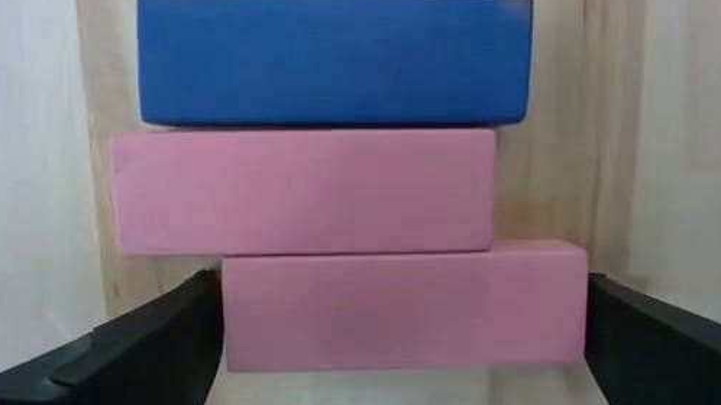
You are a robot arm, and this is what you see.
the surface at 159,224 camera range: 9cm.
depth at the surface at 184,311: 8cm.
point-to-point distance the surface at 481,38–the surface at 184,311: 7cm.
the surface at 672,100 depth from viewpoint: 10cm.
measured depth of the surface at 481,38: 9cm.
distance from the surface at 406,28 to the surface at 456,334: 6cm.
